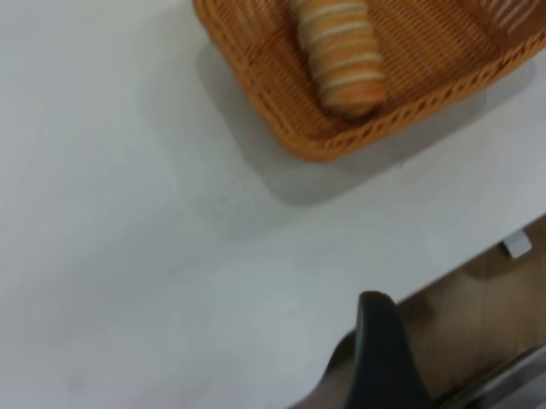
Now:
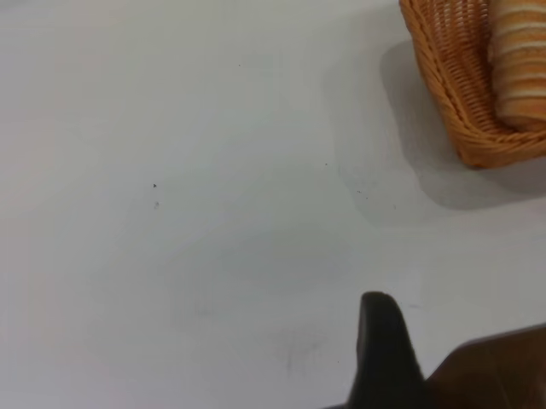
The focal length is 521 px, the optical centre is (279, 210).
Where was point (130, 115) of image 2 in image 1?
out of view
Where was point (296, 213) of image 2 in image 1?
[150, 253]
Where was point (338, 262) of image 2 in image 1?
[206, 294]
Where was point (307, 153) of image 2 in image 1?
[145, 183]
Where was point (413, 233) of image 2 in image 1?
[272, 243]
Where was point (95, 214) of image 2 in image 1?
out of view
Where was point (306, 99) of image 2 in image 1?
[128, 120]
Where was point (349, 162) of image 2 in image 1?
[192, 182]
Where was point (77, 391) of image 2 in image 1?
out of view
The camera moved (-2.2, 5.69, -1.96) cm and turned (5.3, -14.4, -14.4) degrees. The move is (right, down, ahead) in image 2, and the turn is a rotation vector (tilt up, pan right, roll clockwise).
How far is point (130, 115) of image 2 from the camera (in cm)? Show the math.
In image 1: out of view, so can't triangulate
Depth by eye: about 51.7 cm
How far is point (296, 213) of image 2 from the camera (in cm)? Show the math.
In image 1: (150, 253)
Lens distortion: small
Corrected for the turn = (150, 253) rotated by (-5.3, 14.4, 14.4) degrees = (269, 283)
Shift in y = 283 - 213 = 70 px
Pixels from centre = 283 - 210 = 73 px
Depth = (focal length * move down - pixels from centre * move ahead) / shift = (521 * 5.69 - 73 * (-1.96)) / 70 = (2964.49 - (-143.08)) / 70 = 3107.57 / 70 = 44.4 cm
